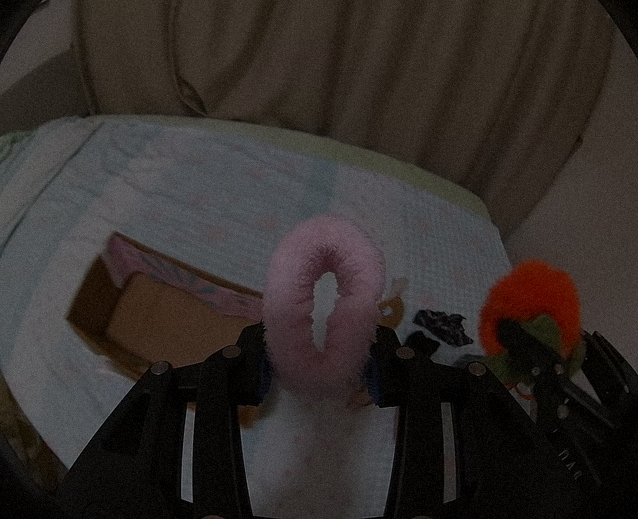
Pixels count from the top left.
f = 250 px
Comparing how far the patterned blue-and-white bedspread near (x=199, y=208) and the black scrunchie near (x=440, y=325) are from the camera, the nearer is the black scrunchie.
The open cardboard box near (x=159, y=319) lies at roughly 33.3 centimetres from the camera.
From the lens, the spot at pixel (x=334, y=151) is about 69.7 centimetres away.
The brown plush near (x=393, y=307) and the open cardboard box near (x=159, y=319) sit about 39.4 centimetres from each other.
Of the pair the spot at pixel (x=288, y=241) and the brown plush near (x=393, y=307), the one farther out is the brown plush near (x=393, y=307).
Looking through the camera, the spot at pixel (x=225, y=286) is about 30.7 centimetres away.
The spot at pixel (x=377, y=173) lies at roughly 66.2 centimetres from the camera.
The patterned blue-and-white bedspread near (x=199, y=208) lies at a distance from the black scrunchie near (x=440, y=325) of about 53.6 centimetres.
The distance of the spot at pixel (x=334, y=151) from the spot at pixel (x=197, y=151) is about 40.2 centimetres.
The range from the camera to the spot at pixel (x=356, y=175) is 63.2 centimetres.
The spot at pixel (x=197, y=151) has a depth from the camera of 59.5 centimetres.
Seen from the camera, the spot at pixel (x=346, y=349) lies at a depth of 7.5 centimetres.
